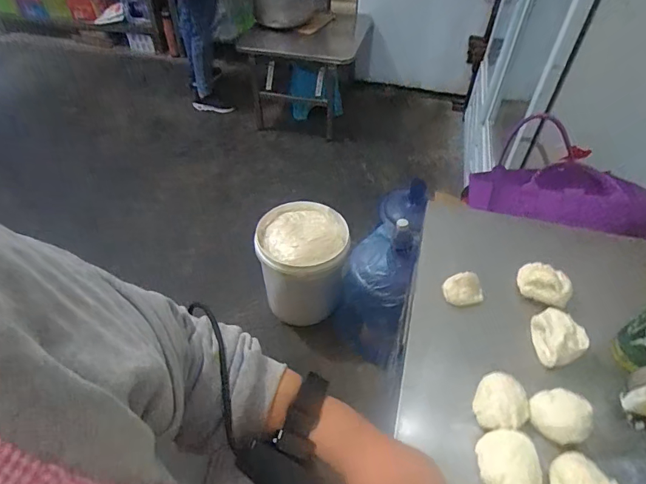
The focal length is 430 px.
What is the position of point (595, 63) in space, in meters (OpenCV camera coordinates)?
(0.675, -0.442, 1.110)

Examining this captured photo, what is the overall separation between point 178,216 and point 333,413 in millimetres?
1747

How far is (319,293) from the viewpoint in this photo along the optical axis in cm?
148.0

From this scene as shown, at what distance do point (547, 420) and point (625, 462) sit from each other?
0.109m

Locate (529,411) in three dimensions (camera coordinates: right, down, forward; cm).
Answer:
(26.2, 21.6, 56.5)

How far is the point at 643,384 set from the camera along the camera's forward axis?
0.555m

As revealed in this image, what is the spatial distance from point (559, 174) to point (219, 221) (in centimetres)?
143.6

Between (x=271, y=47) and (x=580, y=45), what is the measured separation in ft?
4.935

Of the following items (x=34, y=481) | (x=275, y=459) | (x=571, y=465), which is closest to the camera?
(x=34, y=481)

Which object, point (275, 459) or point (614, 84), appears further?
point (614, 84)

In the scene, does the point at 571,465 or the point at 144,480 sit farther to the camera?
the point at 571,465

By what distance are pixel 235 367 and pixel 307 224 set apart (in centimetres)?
113.2

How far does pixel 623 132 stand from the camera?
119.2 centimetres

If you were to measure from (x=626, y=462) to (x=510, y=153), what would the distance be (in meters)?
0.940

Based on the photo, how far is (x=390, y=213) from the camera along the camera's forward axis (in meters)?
1.506

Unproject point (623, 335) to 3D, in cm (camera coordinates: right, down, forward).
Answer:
(41.6, 12.9, 62.3)

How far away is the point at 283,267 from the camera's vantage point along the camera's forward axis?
53.61 inches

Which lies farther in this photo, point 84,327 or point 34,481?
point 84,327

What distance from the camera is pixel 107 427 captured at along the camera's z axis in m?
0.190

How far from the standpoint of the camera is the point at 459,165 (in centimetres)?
262.4

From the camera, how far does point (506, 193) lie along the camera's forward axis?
94.7 centimetres

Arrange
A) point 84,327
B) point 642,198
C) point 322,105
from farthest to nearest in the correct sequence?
1. point 322,105
2. point 642,198
3. point 84,327

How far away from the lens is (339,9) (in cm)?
252.7
